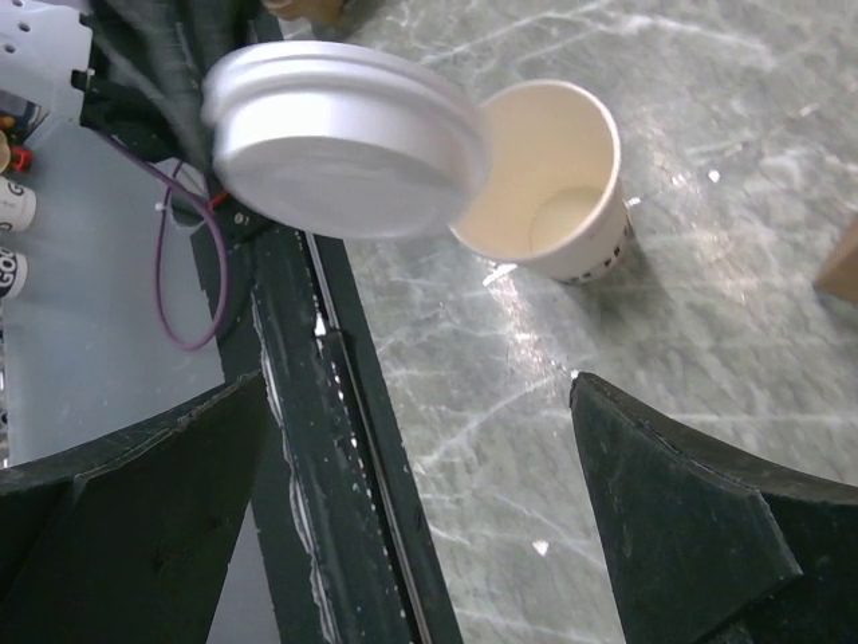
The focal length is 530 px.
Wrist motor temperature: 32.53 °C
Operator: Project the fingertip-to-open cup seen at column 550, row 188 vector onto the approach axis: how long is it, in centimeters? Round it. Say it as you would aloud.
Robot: Twenty centimetres.
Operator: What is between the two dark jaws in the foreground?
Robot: Nothing is held between them; they are open.
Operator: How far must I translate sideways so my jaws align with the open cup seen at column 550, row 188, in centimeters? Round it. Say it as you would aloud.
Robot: Eight centimetres to the right.
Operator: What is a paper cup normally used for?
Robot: It is normally used for holding drinks.
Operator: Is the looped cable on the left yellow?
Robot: No, it's purple.
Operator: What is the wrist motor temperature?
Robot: The wrist motor temperature is 32.53 °C.
